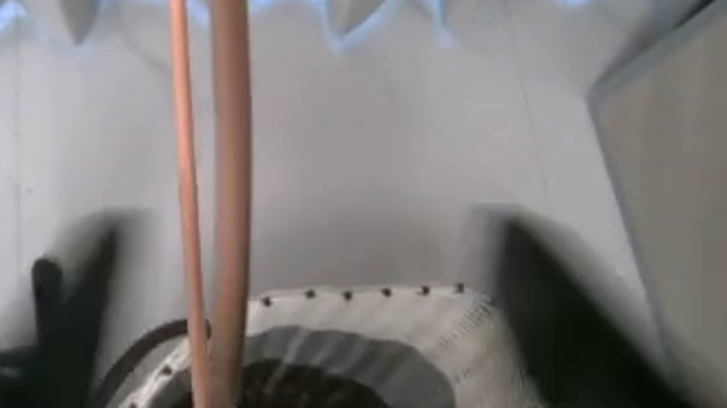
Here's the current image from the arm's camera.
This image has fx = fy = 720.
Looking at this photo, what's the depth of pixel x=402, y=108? about 1.15 m
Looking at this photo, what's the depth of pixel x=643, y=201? about 1.16 m
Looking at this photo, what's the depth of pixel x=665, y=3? about 1.30 m
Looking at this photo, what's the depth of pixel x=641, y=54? about 1.16 m
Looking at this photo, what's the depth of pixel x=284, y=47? about 1.14 m
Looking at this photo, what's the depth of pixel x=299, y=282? about 1.03 m
